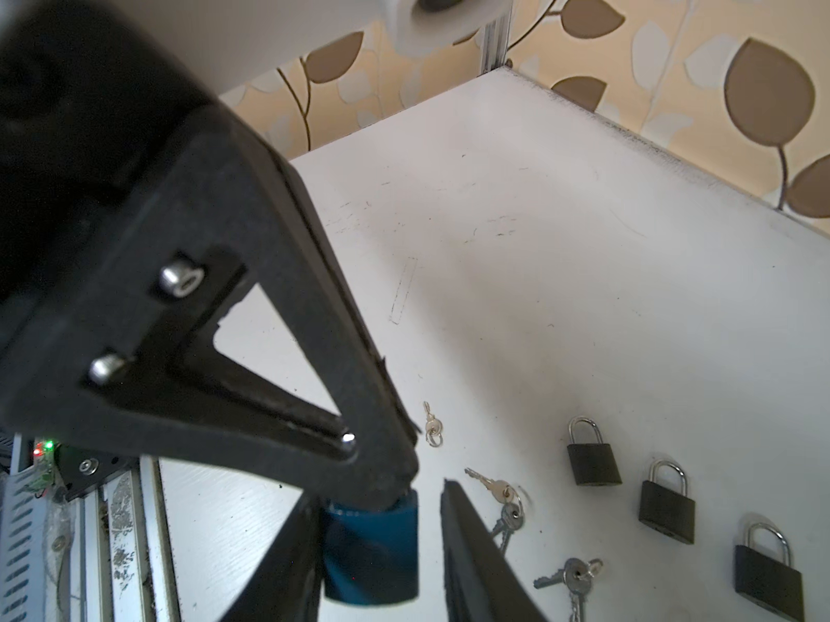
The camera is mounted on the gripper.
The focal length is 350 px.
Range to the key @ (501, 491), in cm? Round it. It's 28 cm away.
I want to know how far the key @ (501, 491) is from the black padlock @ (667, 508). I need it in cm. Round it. My estimate is 12 cm.
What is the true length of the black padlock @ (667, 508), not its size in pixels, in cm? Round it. close to 5 cm
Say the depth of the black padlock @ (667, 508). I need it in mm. Maybe 257 mm.
